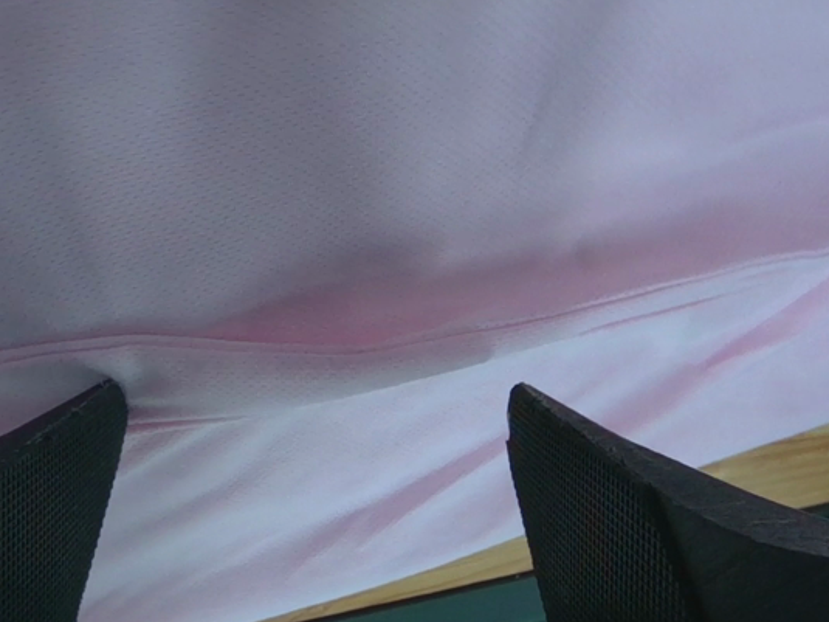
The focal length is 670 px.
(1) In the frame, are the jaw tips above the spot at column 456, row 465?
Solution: Yes.
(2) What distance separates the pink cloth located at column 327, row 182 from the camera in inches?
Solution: About 5.3 in.
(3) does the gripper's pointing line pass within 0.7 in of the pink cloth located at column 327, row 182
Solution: No.
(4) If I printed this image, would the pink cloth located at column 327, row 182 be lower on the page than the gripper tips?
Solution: No.
